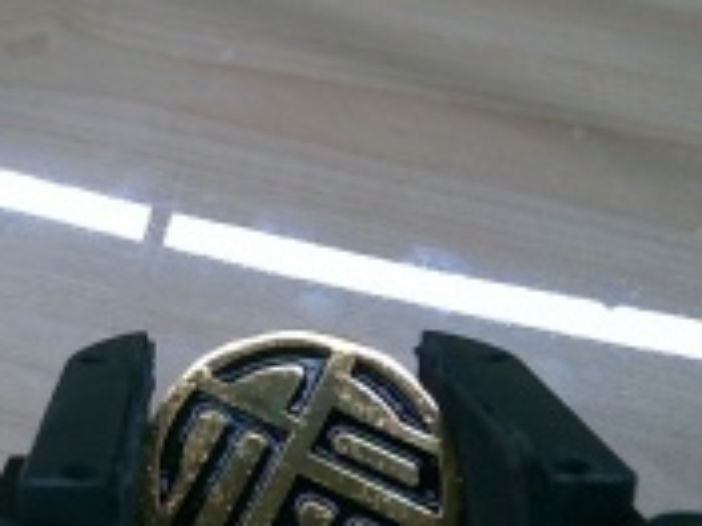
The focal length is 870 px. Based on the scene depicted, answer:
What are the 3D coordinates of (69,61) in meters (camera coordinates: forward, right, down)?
(0.186, -0.062, -0.044)

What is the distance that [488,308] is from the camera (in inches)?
6.56

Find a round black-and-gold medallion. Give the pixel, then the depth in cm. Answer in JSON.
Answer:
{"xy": [305, 492], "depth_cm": 8.5}

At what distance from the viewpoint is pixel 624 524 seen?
74 millimetres

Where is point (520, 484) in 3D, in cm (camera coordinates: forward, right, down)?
(7.6, 1.4, 1.9)

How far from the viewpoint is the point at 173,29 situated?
0.633 ft

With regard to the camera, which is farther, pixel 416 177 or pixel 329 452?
pixel 416 177

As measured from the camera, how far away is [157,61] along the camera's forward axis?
0.188m

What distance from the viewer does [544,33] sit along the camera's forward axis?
0.201 metres

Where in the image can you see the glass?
[564,117]

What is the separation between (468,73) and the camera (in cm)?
19.4

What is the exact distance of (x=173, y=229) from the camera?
168mm

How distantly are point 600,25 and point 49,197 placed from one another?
124mm

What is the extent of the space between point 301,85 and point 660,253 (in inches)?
3.09

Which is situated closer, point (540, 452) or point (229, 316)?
point (540, 452)

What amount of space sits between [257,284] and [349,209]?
0.025 metres

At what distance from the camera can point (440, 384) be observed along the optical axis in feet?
0.309

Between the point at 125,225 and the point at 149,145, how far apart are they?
0.77 inches

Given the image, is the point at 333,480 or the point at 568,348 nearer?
the point at 333,480
